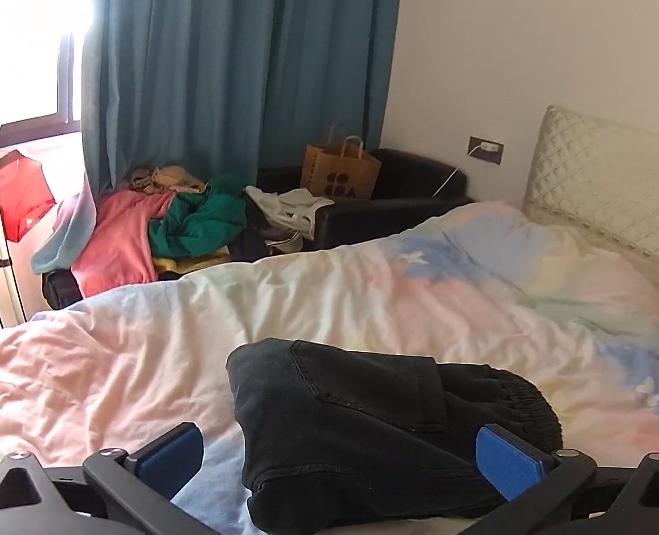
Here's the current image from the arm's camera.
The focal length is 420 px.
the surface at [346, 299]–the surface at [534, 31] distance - 133.3 cm.
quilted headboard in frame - Yes.
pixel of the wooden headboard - Not found.
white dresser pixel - No white dresser in view.
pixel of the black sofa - [382, 208]
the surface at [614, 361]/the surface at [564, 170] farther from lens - The surface at [564, 170].
